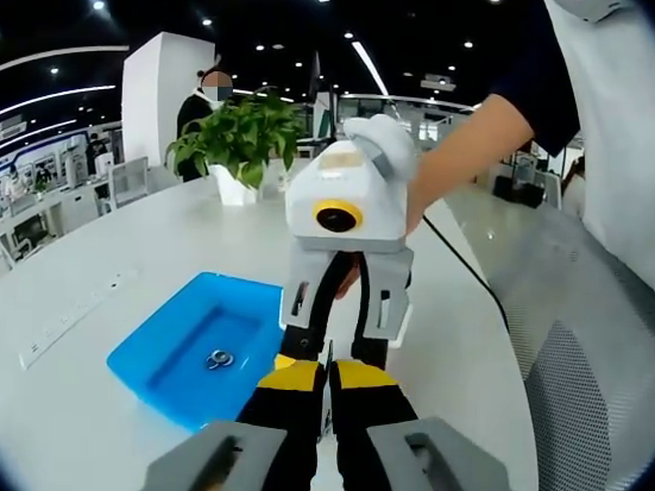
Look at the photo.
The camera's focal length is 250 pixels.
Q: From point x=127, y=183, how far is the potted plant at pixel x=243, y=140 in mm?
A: It's about 2152 mm.
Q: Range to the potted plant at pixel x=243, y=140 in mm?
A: That's 561 mm.
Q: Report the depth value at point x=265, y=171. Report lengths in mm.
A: The depth is 627 mm.
